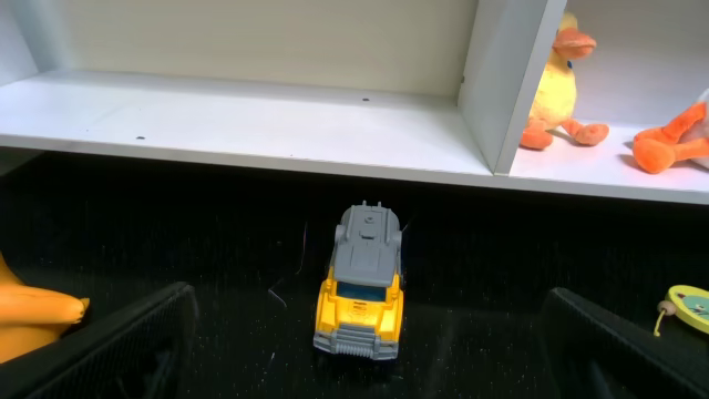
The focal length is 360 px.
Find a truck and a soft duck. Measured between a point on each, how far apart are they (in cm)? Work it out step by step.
Truck: pixel (360, 298), depth ~ 22.8 cm
Soft duck: pixel (574, 44), depth ~ 31.6 cm
Difference across the image ~ 27.8 cm
Depth difference = 31.6 - 22.8 = 8.8 cm
Total distance = sqrt(difference across the image**2 + depth difference**2) = sqrt(27.8**2 + 8.8**2) = 29.2 cm
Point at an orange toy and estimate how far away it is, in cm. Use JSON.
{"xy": [40, 310], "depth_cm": 19.6}
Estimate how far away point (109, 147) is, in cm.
30.2
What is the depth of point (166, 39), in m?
0.441
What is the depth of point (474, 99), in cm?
35.3
